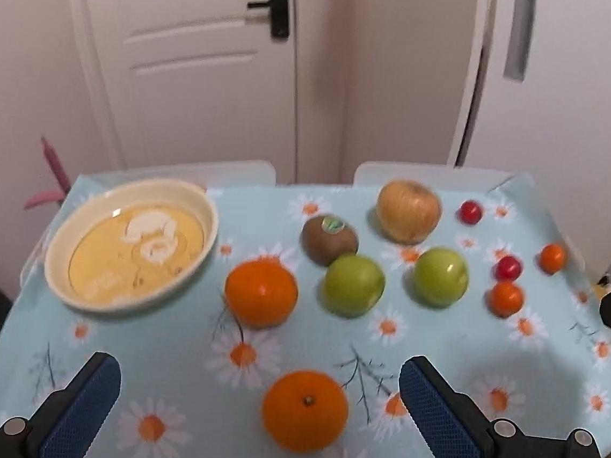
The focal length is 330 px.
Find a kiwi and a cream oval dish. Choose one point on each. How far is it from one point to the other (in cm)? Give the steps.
Kiwi: pixel (328, 237), depth: about 31.0 cm
Cream oval dish: pixel (137, 240), depth: about 36.2 cm
Offset in the image plane: about 20.6 cm
Depth offset = 36.2 - 31.0 = 5.2 cm
Total distance = sqrt(offset in the image plane^2 + depth offset^2) = sqrt(20.6^2 + 5.2^2) = 21.2 cm
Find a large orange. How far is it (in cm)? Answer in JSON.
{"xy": [304, 409], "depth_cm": 18.9}
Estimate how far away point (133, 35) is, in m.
0.932
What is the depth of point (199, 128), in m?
1.236
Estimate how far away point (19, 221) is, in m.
0.769
